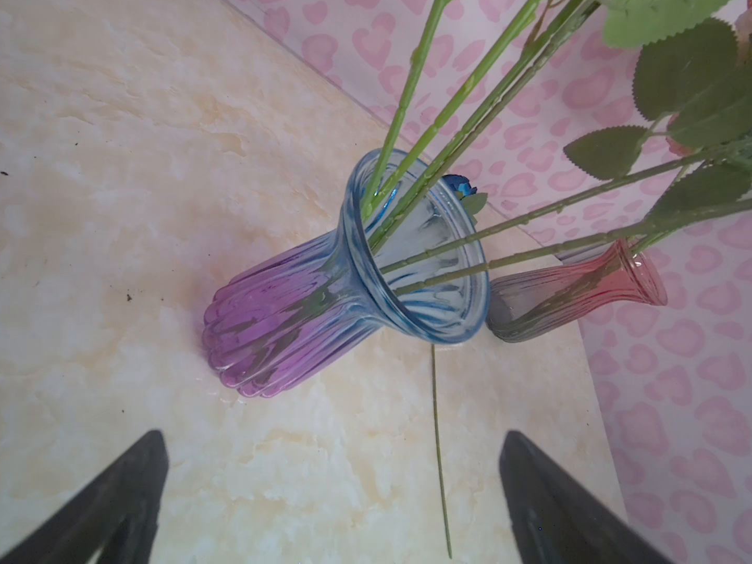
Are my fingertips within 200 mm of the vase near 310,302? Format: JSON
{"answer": true}
